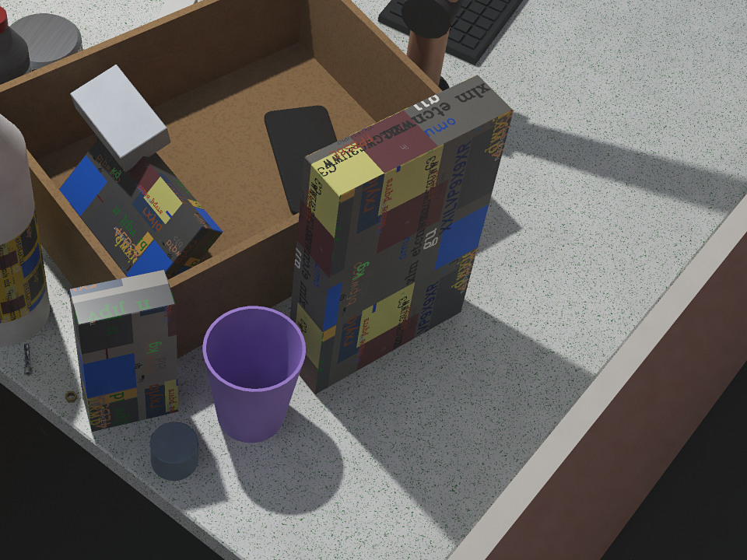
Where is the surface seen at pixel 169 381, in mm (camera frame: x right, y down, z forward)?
(-185, 92, 1250)

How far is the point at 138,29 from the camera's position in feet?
4.673

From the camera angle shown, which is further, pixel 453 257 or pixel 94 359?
pixel 453 257

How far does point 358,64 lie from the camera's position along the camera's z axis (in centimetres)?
151.4

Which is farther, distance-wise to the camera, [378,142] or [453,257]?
[453,257]

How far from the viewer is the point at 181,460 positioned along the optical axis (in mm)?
1230

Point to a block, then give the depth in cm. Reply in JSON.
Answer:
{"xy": [120, 117], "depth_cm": 134.7}

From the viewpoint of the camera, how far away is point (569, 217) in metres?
1.490

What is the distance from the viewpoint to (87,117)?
1355mm

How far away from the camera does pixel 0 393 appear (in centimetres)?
205.2

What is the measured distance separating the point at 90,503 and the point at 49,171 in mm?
671

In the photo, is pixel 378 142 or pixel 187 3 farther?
pixel 187 3

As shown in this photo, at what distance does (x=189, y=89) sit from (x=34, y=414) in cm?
71.1

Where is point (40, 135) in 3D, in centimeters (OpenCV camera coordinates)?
(-34.7, -15.0, 143.6)

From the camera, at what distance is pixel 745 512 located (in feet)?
6.757

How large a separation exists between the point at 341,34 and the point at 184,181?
0.239 meters

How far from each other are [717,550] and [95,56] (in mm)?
1175

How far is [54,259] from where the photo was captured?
54.42 inches
